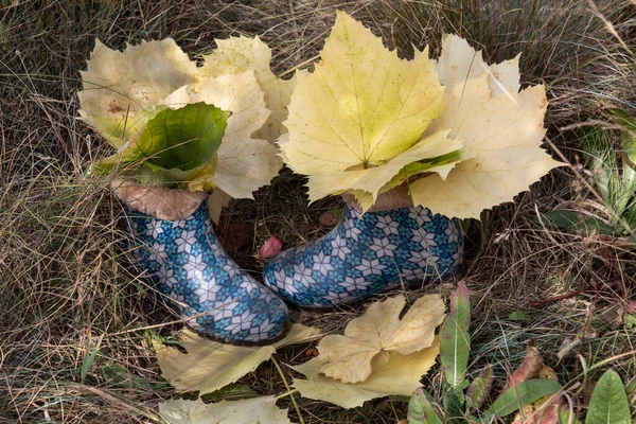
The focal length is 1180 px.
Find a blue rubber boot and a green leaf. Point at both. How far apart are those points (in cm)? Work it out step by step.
Blue rubber boot: at (367, 257), depth ≈ 153.0 cm
Green leaf: at (172, 143), depth ≈ 147.8 cm
Difference in the image plane ≈ 28.6 cm
Depth difference = 153.0 − 147.8 = 5.2 cm
Straight-line distance = √(difference in the image plane² + depth difference²) = √(28.6² + 5.2²) = 29.1 cm
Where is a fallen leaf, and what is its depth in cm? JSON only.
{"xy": [364, 117], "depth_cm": 139.2}
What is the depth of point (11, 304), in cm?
150.6
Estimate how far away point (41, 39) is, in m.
1.717
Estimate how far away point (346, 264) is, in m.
1.544
